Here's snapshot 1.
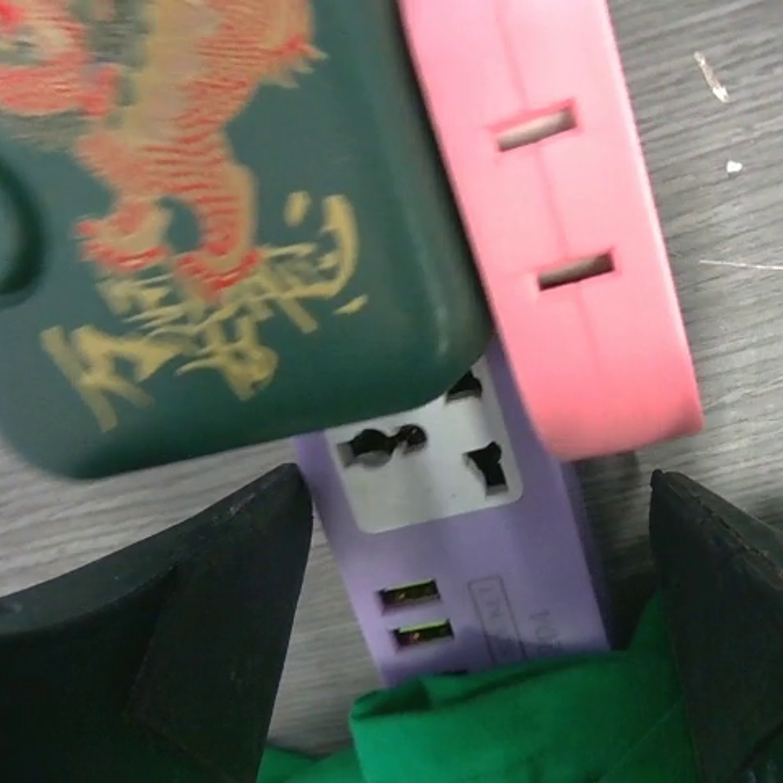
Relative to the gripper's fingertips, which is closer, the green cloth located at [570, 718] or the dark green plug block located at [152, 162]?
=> The green cloth
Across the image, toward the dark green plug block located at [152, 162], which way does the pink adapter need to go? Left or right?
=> Left
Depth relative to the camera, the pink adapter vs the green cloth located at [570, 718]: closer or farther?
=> Closer
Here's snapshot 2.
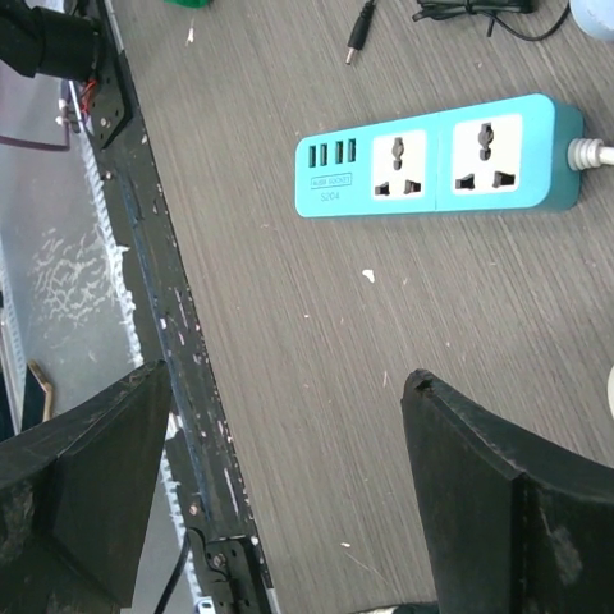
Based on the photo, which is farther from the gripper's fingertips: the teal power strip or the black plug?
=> The black plug
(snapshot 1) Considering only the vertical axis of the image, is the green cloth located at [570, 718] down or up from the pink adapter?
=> Down
